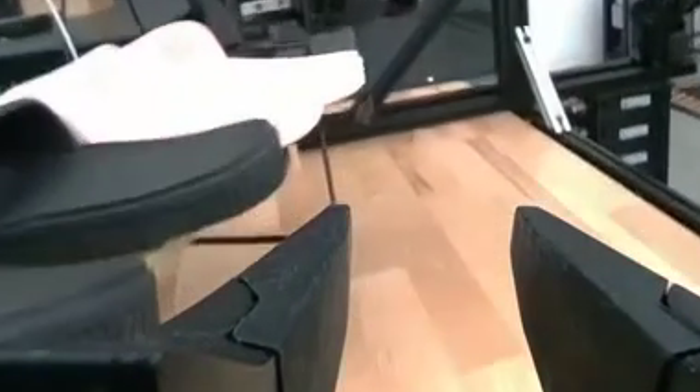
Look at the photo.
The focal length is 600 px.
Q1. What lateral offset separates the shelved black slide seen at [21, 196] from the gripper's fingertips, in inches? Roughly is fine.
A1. My estimate is 7 in left.

